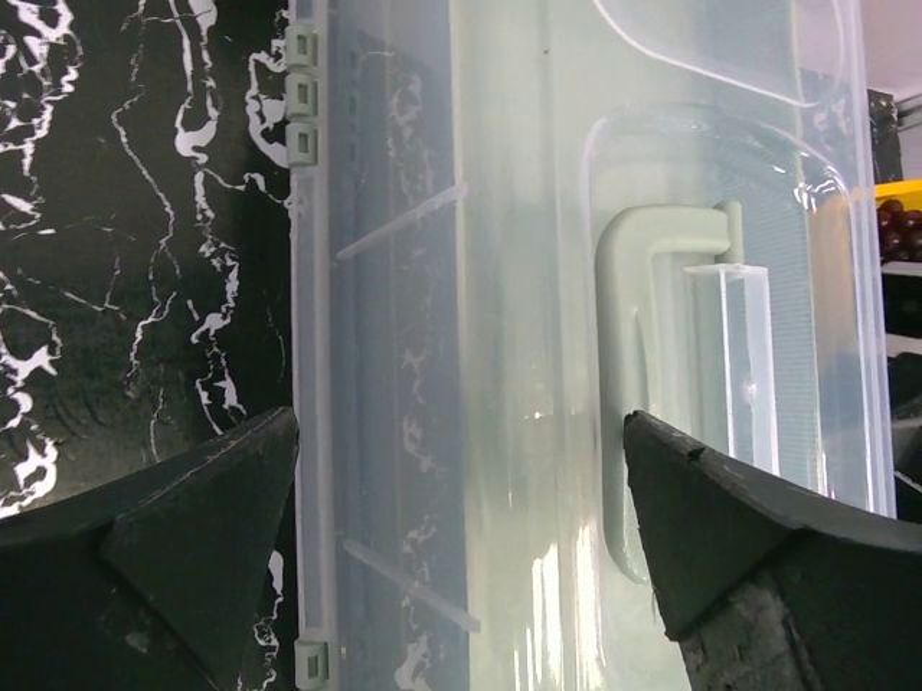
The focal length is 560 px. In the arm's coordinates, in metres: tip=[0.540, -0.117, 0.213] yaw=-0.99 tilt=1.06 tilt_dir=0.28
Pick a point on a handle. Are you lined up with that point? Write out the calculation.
Handle: at (644, 233)
Going straight down, the gripper lands at: (455, 423)
Offset right in the picture: about 0.055 m
Offset up in the picture: about 0.057 m
Picture right, in the arm's axes = (cos(yaw), sin(yaw)) = (cos(-0.99), sin(-0.99)) = (0.549, -0.836)
Picture up, in the arm's axes = (-sin(yaw), cos(yaw)) = (0.836, 0.549)
Move = offset right * picture right + offset up * picture up = 0.055 * (0.549, -0.836) + 0.057 * (0.836, 0.549) = (0.078, -0.015) m
Goal = tip + move = (0.540, -0.117) + (0.078, -0.015) = (0.618, -0.132) m
Distance to move = sqrt(0.078^2 + (-0.015)^2) = 0.079 m
Lined up (within 0.02 m)? 0.079 >= 0.02, so no
